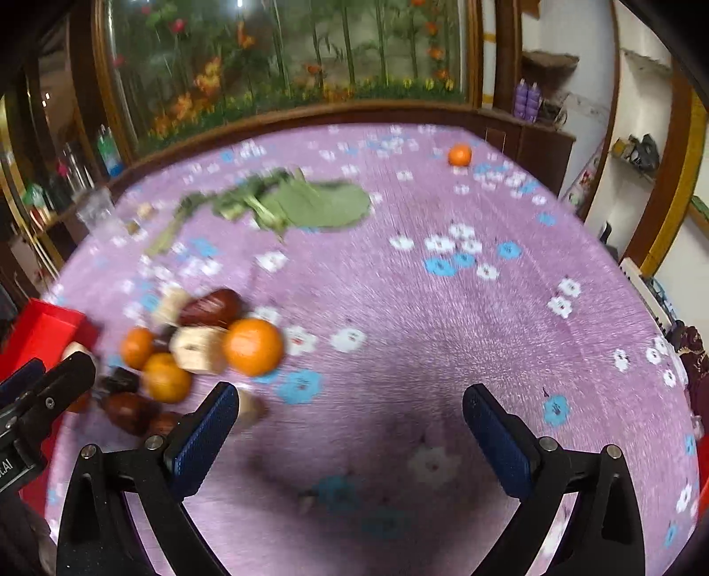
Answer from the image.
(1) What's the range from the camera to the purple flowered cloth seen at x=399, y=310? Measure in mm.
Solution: Close to 186 mm.
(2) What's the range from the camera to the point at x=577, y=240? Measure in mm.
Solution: Close to 222 mm.
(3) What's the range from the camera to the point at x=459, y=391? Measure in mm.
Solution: Close to 144 mm.
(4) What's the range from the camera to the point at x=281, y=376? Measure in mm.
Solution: Close to 159 mm.
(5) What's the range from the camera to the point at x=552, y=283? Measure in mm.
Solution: Close to 189 mm.
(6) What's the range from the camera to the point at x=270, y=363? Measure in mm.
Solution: Close to 152 mm.
